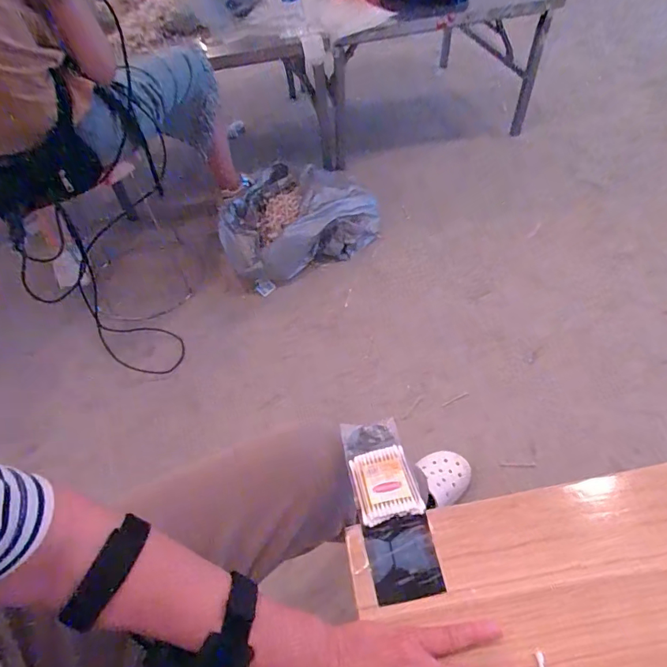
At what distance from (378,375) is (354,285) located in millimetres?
324

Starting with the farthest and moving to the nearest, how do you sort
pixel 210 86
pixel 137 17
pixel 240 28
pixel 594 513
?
pixel 240 28
pixel 137 17
pixel 210 86
pixel 594 513

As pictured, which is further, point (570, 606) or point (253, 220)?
point (253, 220)

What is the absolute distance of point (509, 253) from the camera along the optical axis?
4.586ft

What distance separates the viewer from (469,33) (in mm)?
1567

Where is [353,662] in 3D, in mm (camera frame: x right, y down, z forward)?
(15, 246, 323)

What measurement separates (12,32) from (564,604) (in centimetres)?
107.8

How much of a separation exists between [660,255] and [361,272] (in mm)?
923

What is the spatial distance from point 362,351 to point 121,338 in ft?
2.143

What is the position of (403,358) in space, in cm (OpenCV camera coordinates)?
(18.5, 6.7, 115.1)

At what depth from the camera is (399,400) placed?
3.488ft

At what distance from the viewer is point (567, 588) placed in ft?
1.209

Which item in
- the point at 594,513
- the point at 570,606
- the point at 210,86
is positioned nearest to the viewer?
the point at 570,606

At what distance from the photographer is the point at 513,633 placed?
1.155ft

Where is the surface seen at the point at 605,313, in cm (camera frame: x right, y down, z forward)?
(75.9, -5.6, 120.8)

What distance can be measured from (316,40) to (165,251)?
2.708 ft

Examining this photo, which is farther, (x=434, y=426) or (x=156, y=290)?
(x=156, y=290)

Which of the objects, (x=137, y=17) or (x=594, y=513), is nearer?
(x=594, y=513)

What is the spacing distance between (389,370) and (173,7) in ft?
4.552

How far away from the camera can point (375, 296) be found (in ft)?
4.218

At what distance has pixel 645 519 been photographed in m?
0.397

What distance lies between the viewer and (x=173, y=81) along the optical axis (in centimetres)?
111.5

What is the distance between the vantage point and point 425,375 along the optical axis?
1.112 m
